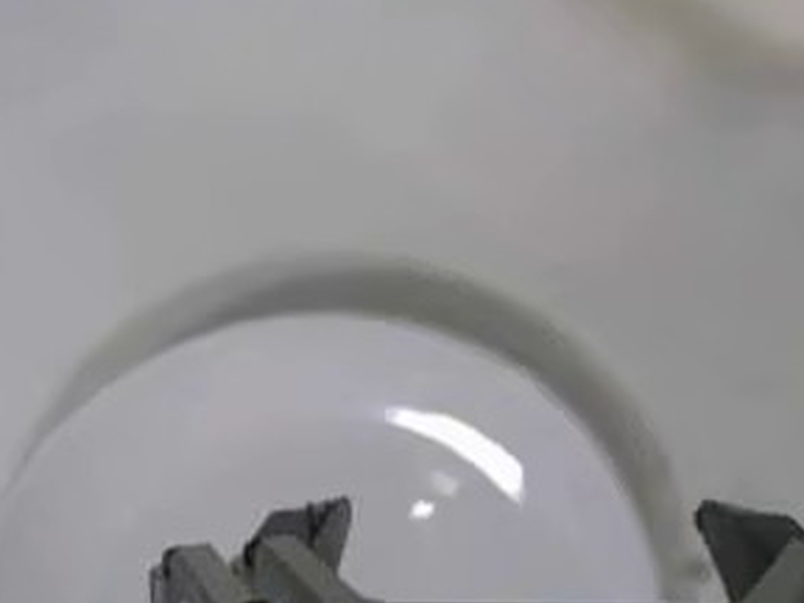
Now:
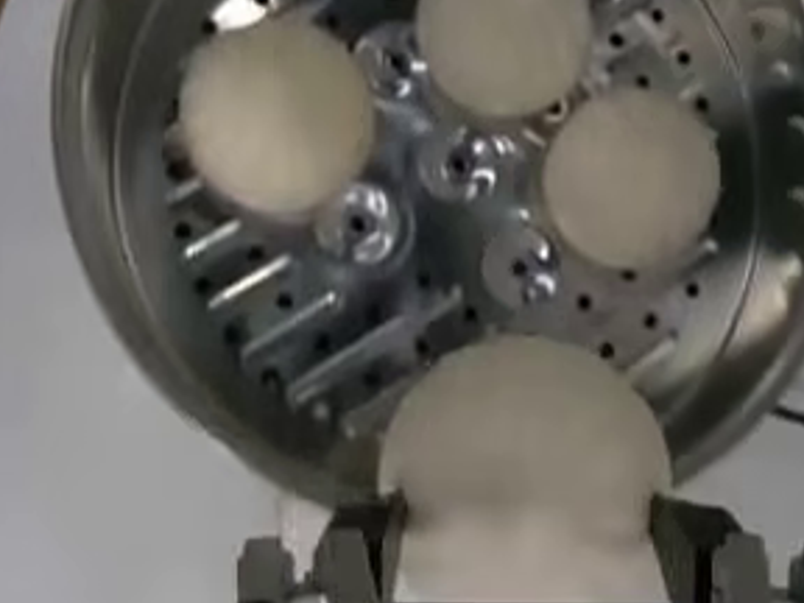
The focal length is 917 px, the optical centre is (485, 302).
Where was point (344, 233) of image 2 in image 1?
out of view
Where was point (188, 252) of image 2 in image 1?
out of view
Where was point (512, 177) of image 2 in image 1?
out of view
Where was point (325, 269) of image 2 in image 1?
out of view
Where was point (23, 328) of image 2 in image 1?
out of view
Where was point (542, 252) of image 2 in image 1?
out of view
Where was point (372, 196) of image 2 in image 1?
out of view
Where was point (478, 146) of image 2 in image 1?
out of view
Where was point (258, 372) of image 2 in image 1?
out of view
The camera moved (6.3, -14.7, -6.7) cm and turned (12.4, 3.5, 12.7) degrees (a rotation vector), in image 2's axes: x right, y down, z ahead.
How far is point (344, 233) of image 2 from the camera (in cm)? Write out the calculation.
Same point in image 1: out of view, so can't triangulate
Depth by eye: about 38.7 cm
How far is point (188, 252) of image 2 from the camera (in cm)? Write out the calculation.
Same point in image 1: out of view, so can't triangulate
Depth by eye: about 37.3 cm
